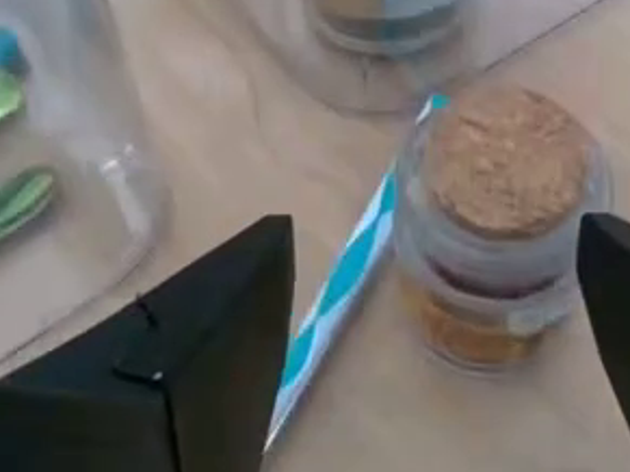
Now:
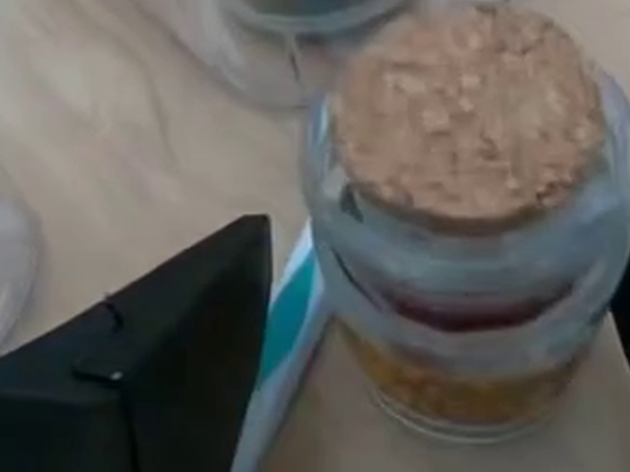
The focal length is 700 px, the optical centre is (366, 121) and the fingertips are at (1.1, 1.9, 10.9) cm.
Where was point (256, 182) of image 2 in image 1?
[325, 163]
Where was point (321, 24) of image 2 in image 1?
[386, 49]
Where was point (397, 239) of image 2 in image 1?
[442, 227]
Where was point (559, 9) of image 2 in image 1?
[569, 54]
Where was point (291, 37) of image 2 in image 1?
[365, 58]
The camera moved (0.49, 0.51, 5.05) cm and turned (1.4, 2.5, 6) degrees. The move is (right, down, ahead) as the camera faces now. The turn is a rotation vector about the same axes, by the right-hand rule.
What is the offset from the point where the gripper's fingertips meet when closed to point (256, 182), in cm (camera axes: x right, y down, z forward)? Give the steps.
Same point in image 1: (325, 163)
Lens distortion: small
Without the rotation = (325, 163) rotated by (-1.4, -2.5, -6) degrees = (300, 186)
Shift in x = 300 - 256 = 44 px
Pixels from centre = 300 - 366 = -66 px
Depth = (focal length × move right - pixels from centre × move ahead) / shift = (700 × 0.49 - (-66) × 5.05) / 44 = (343 - (-333.3)) / 44 = 676.3 / 44 = 15.4 cm
Right of the camera = (x - centre x) × depth / focal length = (256 - 366) × 15.4 / 700 = -2.4 cm
Down from the camera = (y - centre y) × depth / focal length = (182 - 121) × 15.4 / 700 = 1.3 cm
From the fingertips = (right, down, depth) - fingertips = (-2.4, 1.3, 15.4) - (1.1, 1.9, 10.9) = (-3.5, -0.6, 4.5) cm
Would the fingertips close on that exact spot? no
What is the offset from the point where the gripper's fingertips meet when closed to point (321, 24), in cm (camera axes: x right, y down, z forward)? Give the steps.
Same point in image 1: (386, 49)
Lens distortion: small
Without the rotation = (386, 49) rotated by (-1.4, -2.5, -6) degrees = (349, 66)
Shift in y = 66 - 24 = 42 px
Pixels from centre = 66 - 121 = -55 px
Depth = (focal length × move down - pixels from centre × move ahead) / shift = (700 × 0.51 - (-55) × 5.05) / 42 = (357 - (-277.75)) / 42 = 634.75 / 42 = 15.1 cm
Right of the camera = (x - centre x) × depth / focal length = (321 - 366) × 15.1 / 700 = -1.0 cm
Down from the camera = (y - centre y) × depth / focal length = (24 - 121) × 15.1 / 700 = -2.1 cm
From the fingertips = (right, down, depth) - fingertips = (-1.0, -2.1, 15.1) - (1.1, 1.9, 10.9) = (-2.1, -4.0, 4.2) cm
Would the fingertips close on that exact spot? no
